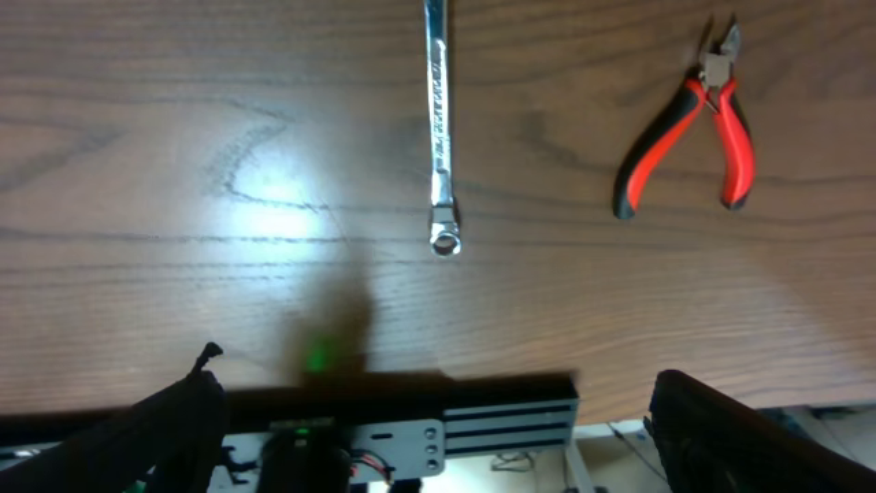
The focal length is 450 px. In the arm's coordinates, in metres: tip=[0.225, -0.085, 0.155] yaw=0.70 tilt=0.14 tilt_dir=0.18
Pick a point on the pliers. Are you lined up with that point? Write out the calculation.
Pliers: at (709, 77)
Going straight down, the gripper lands at: (397, 160)
Offset right in the picture ≈ 0.160 m
Offset up in the picture ≈ 0.044 m
Picture right, in the arm's axes = (cos(yaw), sin(yaw)) = (cos(0.70), sin(0.70)) = (0.765, 0.644)
Picture up, in the arm's axes = (-sin(yaw), cos(yaw)) = (-0.644, 0.765)
Move = offset right * picture right + offset up * picture up = 0.160 * (0.765, 0.644) + 0.044 * (-0.644, 0.765) = (0.094, 0.137) m
Goal = tip + move = (0.225, -0.085) + (0.094, 0.137) = (0.319, 0.052) m
Length of the move = sqrt(0.094^2 + 0.137^2) = 0.166 m
Lined up (within 0.02 m)? 0.166 >= 0.02, so no
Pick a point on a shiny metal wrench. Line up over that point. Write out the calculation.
Shiny metal wrench: at (445, 240)
Going straight down, the gripper lands at: (397, 160)
Offset right in the picture ≈ 0.027 m
Offset up in the picture ≈ -0.047 m
Picture right, in the arm's axes = (cos(yaw), sin(yaw)) = (cos(0.70), sin(0.70)) = (0.765, 0.644)
Picture up, in the arm's axes = (-sin(yaw), cos(yaw)) = (-0.644, 0.765)
Move = offset right * picture right + offset up * picture up = 0.027 * (0.765, 0.644) + (-0.047) * (-0.644, 0.765) = (0.051, -0.019) m
Goal = tip + move = (0.225, -0.085) + (0.051, -0.019) = (0.276, -0.104) m
Length of the move = sqrt(0.051^2 + (-0.019)^2) = 0.054 m
Lined up already (within 0.02 m)? 0.054 >= 0.02, so no
